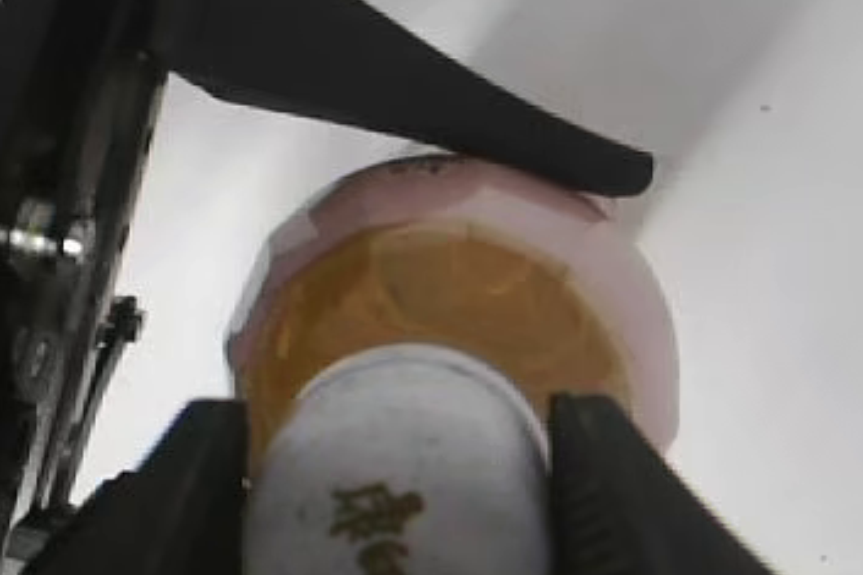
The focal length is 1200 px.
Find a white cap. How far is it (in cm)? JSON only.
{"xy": [399, 500], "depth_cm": 10.6}
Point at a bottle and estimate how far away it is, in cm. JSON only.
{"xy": [443, 292], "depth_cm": 14.8}
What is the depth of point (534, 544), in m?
0.108
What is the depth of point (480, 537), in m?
0.106
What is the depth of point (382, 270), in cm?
14.9
